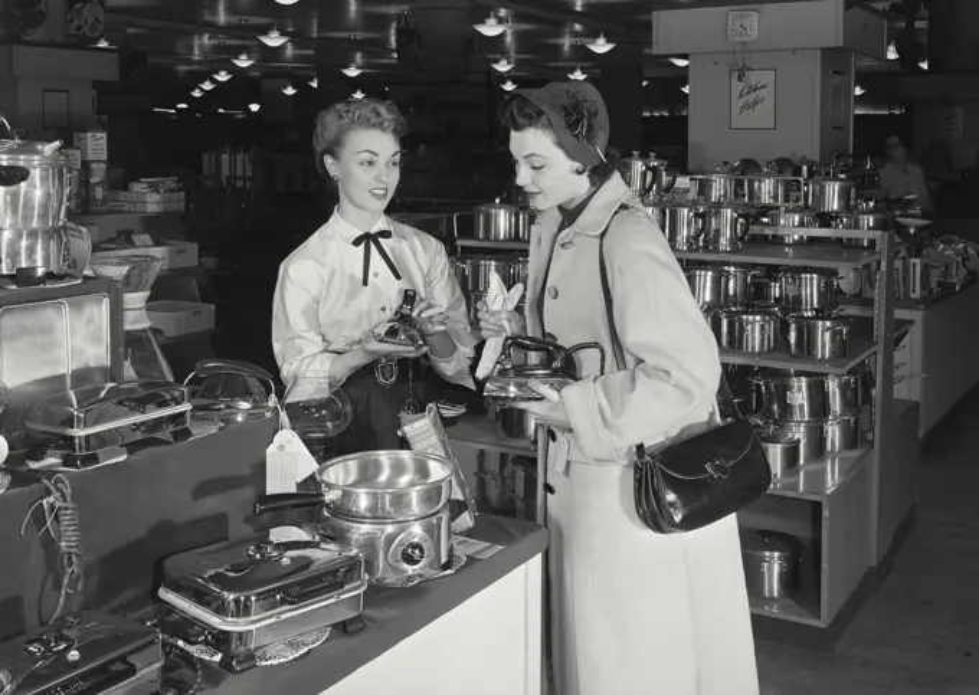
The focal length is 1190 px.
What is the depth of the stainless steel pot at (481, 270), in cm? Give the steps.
Endpoints: (455, 273), (513, 270)
Actual size ≈ 23.7 cm
Apparent size = √((513 - 455)² + (273 - 270)²) = 58 px
Depth = focal length × actual size / apparent size = 1190 × 23.7 / 58 = 486.3 cm
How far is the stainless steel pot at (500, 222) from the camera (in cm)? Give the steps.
Endpoints: (473, 219), (534, 219)
Actual size ≈ 26.8 cm
Apparent size = 534 - 473 = 61 px
Depth = focal length × actual size / apparent size = 1190 × 26.8 / 61 = 522.8 cm
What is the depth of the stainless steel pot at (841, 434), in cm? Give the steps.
Endpoints: (841, 415), (841, 452)
Actual size ≈ 14.2 cm
Apparent size = 452 - 415 = 37 px
Depth = focal length × actual size / apparent size = 1190 × 14.2 / 37 = 456.7 cm
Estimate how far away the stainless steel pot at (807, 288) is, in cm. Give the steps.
Endpoints: (779, 290), (837, 290)
Actual size ≈ 23.3 cm
Apparent size = 837 - 779 = 58 px
Depth = focal length × actual size / apparent size = 1190 × 23.3 / 58 = 478.1 cm
